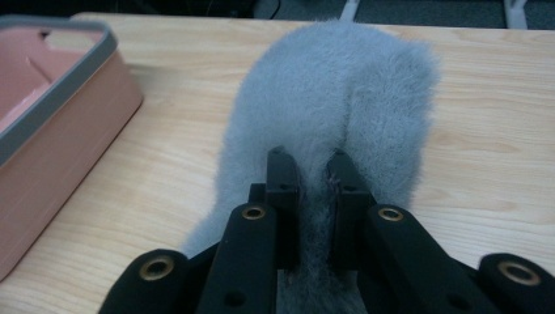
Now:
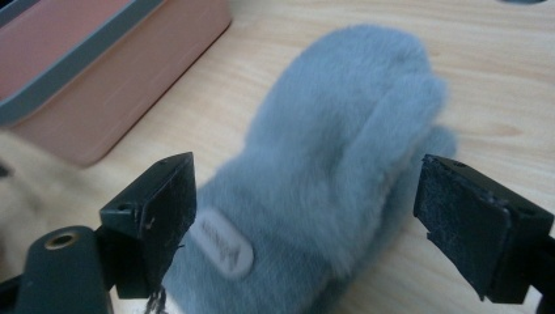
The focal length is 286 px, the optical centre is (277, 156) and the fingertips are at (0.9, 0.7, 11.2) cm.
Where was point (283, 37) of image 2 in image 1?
[198, 113]
